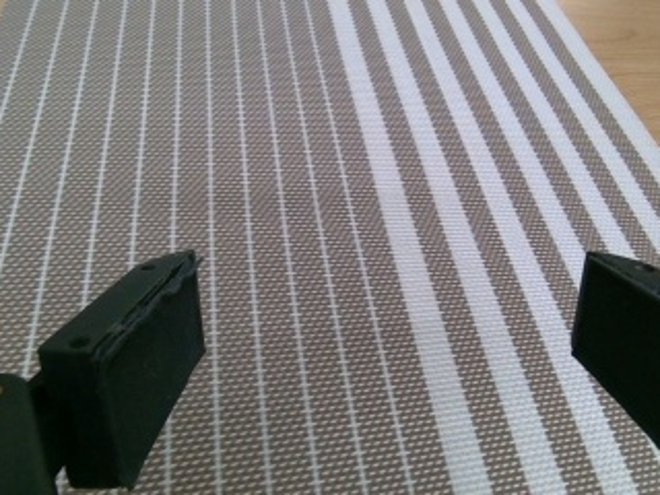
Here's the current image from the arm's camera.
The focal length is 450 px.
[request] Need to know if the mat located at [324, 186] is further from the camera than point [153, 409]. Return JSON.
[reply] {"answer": true}
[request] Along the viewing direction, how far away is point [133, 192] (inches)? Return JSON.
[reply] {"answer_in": 6.5}
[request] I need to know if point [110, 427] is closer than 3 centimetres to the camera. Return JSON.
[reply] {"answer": false}
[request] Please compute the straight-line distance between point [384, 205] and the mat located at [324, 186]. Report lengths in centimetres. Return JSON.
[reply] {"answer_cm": 2.4}
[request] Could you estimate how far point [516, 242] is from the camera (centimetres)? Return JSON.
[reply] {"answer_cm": 17.2}
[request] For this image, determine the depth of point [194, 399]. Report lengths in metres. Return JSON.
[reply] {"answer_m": 0.129}
